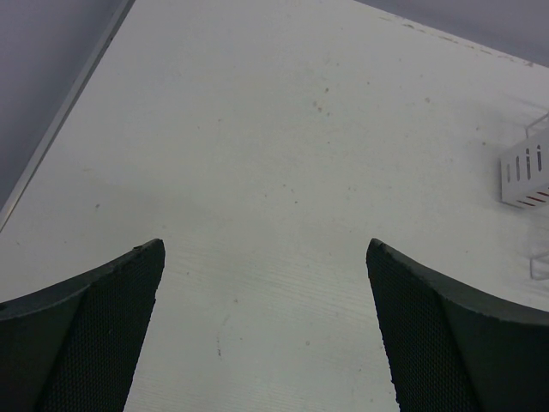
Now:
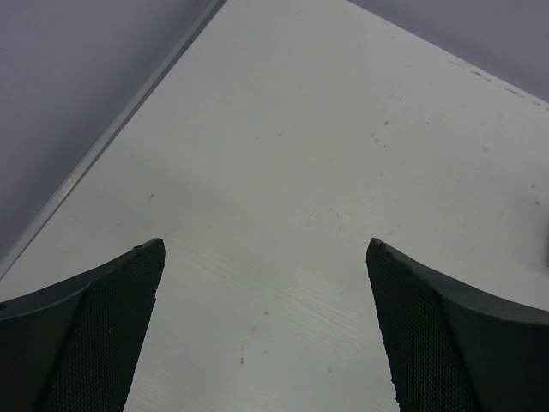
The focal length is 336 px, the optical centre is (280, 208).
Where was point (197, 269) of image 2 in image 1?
hidden
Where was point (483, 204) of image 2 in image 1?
[433, 154]
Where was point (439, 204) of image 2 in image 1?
[391, 162]
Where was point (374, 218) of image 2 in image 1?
[329, 187]
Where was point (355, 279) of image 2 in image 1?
[319, 250]
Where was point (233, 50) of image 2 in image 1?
[158, 40]
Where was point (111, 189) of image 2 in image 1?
[53, 207]
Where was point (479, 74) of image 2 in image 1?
[411, 26]
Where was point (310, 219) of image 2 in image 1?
[265, 199]
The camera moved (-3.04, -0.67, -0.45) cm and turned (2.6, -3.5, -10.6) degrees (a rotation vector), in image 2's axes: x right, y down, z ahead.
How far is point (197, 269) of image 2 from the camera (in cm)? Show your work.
In image 1: hidden, so can't triangulate
Depth by eye ~ 37.9 cm
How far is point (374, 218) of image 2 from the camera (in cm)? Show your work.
In image 1: (329, 187)
Lens distortion: small
Corrected for the turn = (329, 187) rotated by (-2.6, 3.5, 10.6) degrees = (352, 213)
Parallax in x = 352 - 374 = -22 px
Pixels from centre = 352 - 280 = 72 px
Depth = (focal length * move right - pixels from centre * move ahead) / parallax = (336 * (-3.04) - 72 * (-0.45)) / (-22) = (-1021.44 - (-32.4)) / (-22) = -989.04 / (-22) = 45.0 cm
